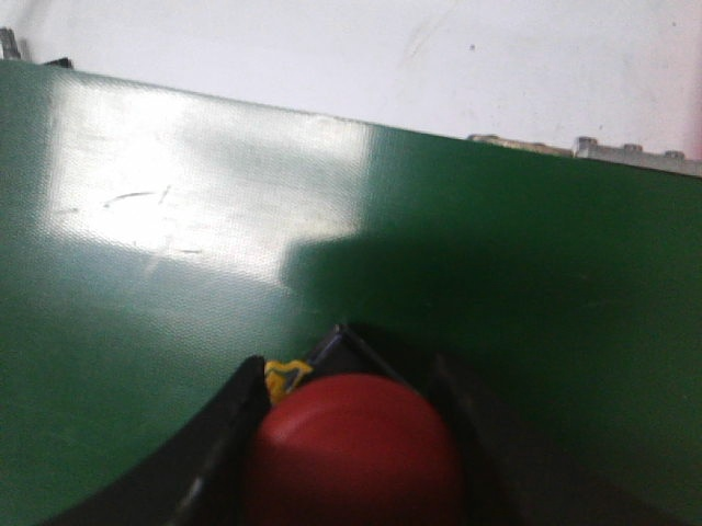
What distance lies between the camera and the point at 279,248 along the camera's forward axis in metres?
0.169

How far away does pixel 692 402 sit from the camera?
169 millimetres

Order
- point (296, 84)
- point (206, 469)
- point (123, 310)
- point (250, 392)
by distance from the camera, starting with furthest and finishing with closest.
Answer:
point (296, 84)
point (123, 310)
point (250, 392)
point (206, 469)

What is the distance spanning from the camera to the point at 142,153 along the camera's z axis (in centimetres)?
16.9

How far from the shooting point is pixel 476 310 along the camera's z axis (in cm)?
16.9

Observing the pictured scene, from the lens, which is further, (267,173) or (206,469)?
(267,173)

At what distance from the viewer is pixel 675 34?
242mm

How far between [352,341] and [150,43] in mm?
170

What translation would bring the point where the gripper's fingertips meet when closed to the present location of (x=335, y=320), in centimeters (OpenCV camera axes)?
(-0.7, -1.0, 5.2)

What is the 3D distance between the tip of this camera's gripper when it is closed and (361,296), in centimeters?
5.5

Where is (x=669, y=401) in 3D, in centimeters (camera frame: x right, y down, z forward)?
(10.0, 4.7, 16.9)

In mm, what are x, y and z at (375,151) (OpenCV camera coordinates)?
(9, -31, 170)

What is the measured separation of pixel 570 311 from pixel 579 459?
4.6 cm

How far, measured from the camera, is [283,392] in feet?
0.390

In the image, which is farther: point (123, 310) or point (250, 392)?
point (123, 310)

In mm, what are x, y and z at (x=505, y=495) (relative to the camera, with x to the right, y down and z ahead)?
(20, 31, 68)

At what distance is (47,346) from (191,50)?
13.6 centimetres

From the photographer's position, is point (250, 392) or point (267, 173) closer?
point (250, 392)

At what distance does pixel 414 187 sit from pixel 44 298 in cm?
11.9

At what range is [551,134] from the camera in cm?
23.8

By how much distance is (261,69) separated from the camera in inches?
9.28

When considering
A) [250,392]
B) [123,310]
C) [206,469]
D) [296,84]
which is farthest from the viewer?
[296,84]

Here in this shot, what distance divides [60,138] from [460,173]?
0.125m

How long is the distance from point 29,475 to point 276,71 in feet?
0.576

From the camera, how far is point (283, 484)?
0.086m

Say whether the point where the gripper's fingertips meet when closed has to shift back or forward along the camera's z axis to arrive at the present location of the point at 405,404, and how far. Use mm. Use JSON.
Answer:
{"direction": "back", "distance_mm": 22}

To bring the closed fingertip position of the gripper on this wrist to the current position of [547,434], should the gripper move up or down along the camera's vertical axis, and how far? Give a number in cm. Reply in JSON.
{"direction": "down", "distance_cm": 2.5}
